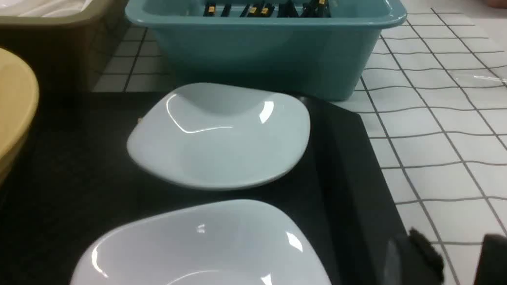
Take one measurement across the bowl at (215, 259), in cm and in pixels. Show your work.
Actual span ~ 12.7 cm
Edges: (80, 259), (319, 259)
Span in the image = 319 - 80 = 239 px
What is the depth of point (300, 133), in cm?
32.3
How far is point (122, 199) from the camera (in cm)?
30.6
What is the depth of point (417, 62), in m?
0.480
